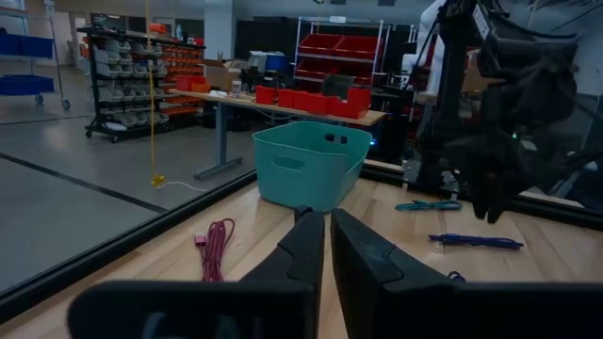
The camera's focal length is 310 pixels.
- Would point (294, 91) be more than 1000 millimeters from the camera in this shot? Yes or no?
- yes
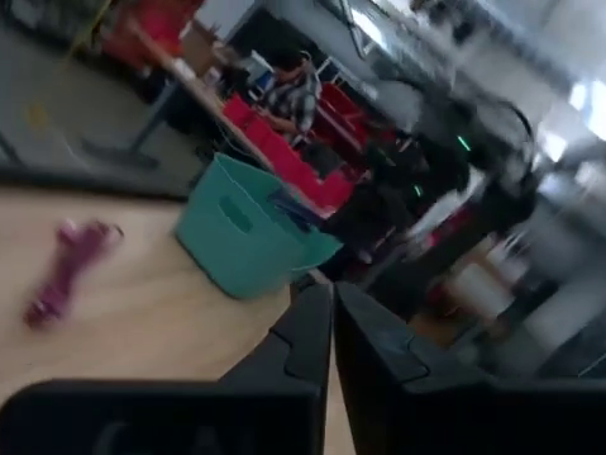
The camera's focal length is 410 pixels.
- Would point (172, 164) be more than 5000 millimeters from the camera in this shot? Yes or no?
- no
